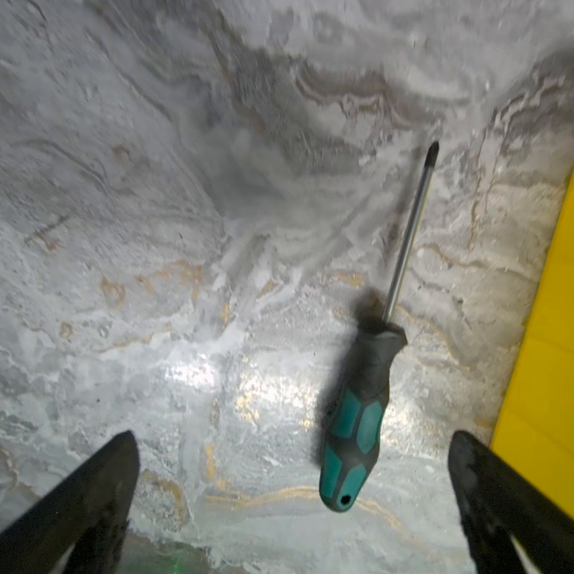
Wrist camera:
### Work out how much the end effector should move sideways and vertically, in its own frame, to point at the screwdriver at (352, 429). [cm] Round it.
3 centimetres right, then 6 centimetres down.

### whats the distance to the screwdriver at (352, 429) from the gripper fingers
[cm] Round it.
9 centimetres.

